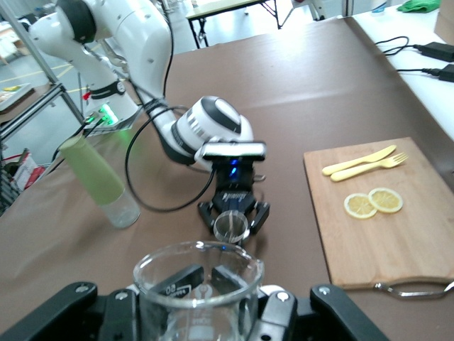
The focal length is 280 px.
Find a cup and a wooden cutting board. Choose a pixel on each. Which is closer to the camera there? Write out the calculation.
Cup: at (197, 287), depth: about 13.5 cm
Wooden cutting board: at (406, 245), depth: about 44.1 cm
Comparison: 13.5 < 44.1
Closer to the camera: cup
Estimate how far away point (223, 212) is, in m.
0.469
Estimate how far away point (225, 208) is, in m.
0.478
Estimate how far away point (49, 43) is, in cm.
83.0
